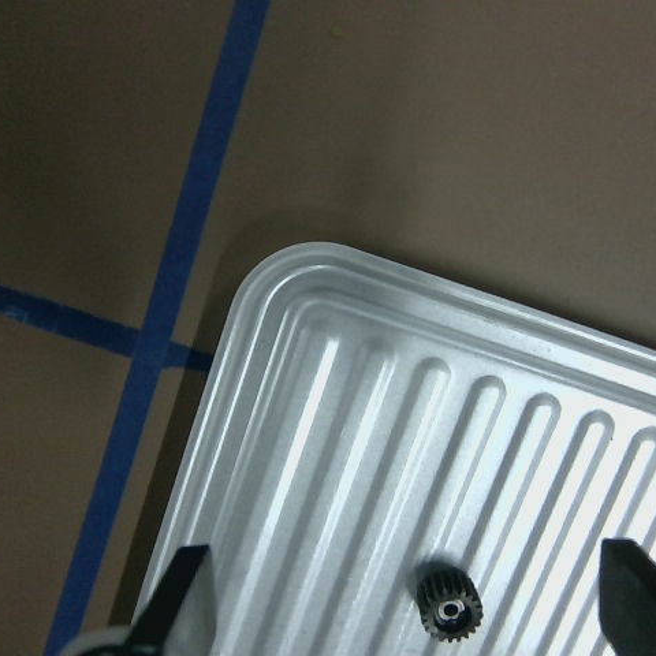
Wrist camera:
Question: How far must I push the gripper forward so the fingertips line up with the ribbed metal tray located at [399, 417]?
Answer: The ribbed metal tray located at [399, 417] is 56 millimetres ahead.

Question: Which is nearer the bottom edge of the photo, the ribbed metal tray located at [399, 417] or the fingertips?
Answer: The fingertips are nearer the bottom of the photo than the ribbed metal tray located at [399, 417].

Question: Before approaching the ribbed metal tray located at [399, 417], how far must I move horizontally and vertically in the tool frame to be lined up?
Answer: The in-plane displacement from the gripper axis to the ribbed metal tray located at [399, 417] amounts to 3 millimetres right and 22 millimetres up.

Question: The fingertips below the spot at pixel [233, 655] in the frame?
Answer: No.

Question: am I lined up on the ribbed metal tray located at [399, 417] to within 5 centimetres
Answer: Yes.

